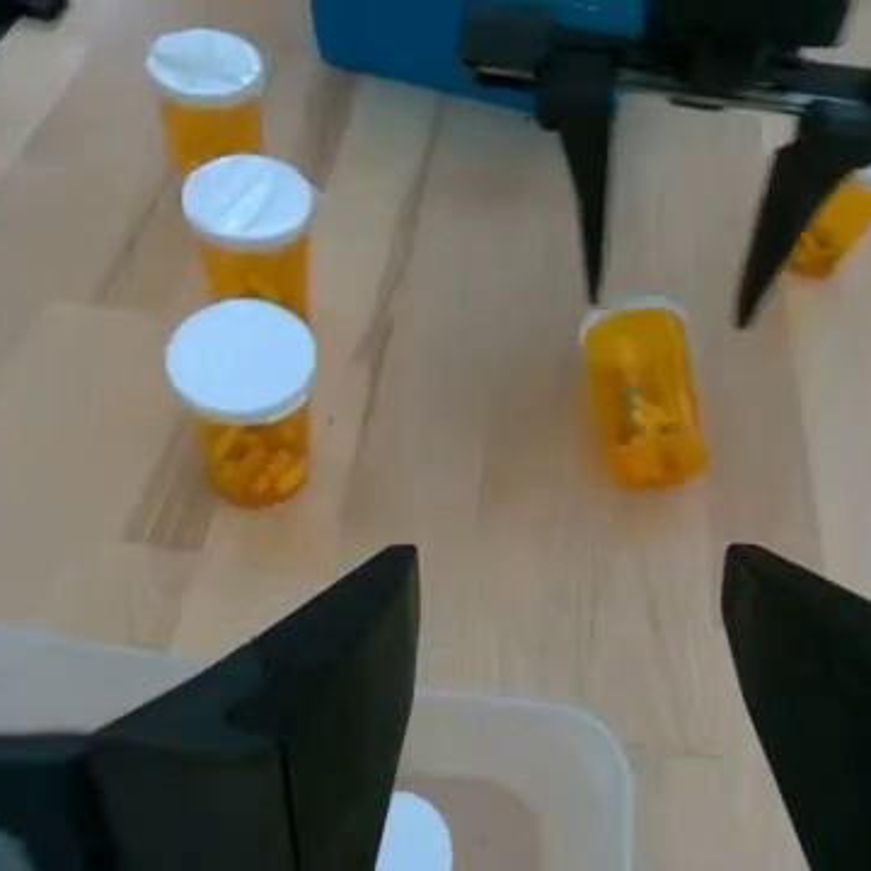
Input: Say how far the tool tip is from the white cap near (240, 359). Give it in centimeters.
Output: About 16.4 cm
Input: The pale round cap near (204, 61) within 10 cm of the fingers' ends? Yes or no?
Output: No
